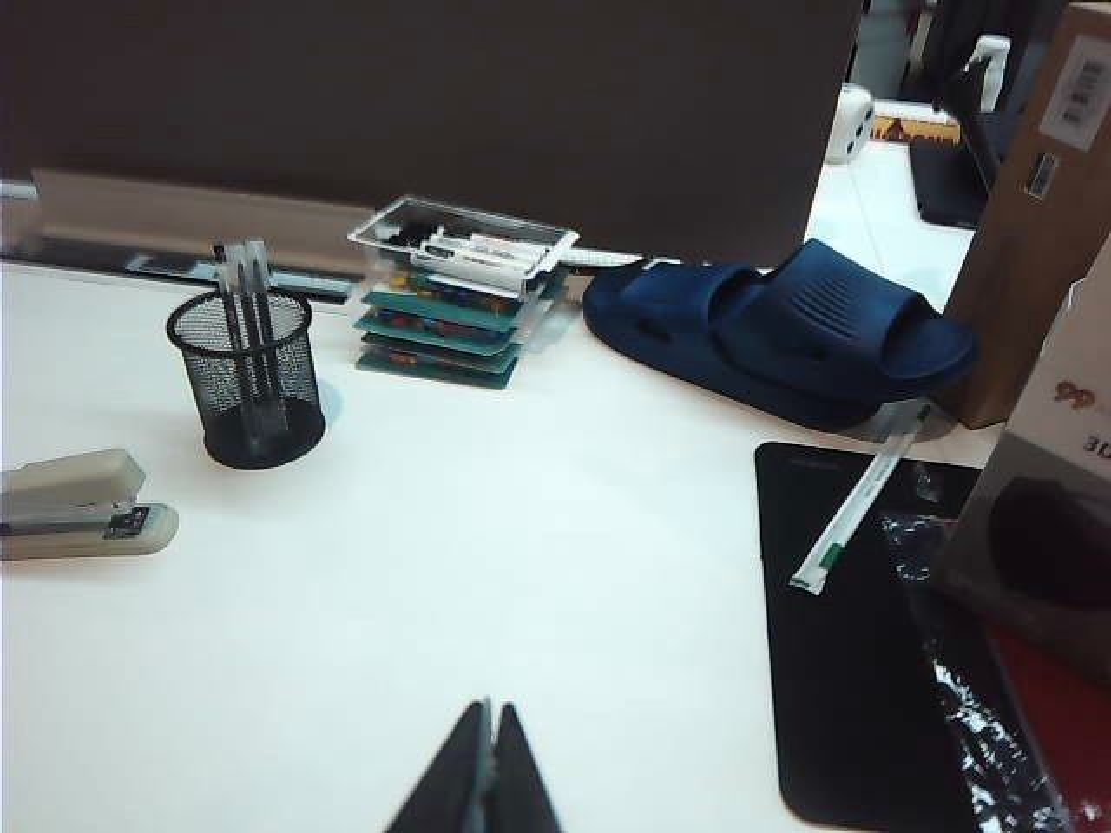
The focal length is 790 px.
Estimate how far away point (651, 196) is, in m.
0.76
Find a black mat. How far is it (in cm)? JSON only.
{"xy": [868, 644], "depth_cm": 45.1}
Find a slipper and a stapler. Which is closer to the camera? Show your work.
Slipper: at (782, 335), depth ≈ 59.7 cm
Stapler: at (78, 504), depth ≈ 46.5 cm
Comparison: 46.5 < 59.7
Closer: stapler
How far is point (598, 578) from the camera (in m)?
0.49
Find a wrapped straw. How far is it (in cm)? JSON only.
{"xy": [851, 514], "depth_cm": 53.0}
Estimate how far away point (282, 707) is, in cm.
40.8
